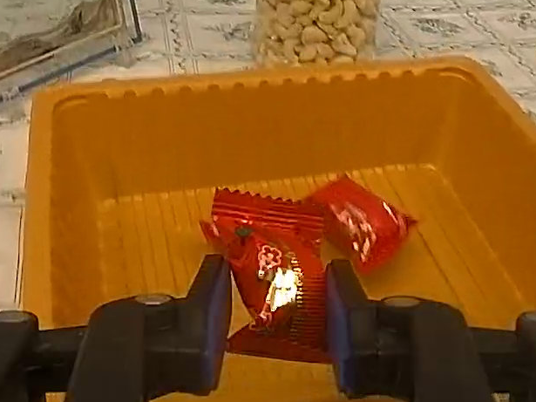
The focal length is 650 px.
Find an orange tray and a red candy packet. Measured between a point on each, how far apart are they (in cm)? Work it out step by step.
Orange tray: pixel (125, 170), depth ≈ 36.7 cm
Red candy packet: pixel (367, 225), depth ≈ 32.8 cm
Gap across the image ≈ 13.6 cm
Depth gap = 36.7 - 32.8 = 3.9 cm
Total distance = √(gap across the image² + depth gap²) = √(13.6² + 3.9²) = 14.1 cm
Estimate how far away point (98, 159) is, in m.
0.359
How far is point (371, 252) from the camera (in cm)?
32.3
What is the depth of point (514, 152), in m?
0.356
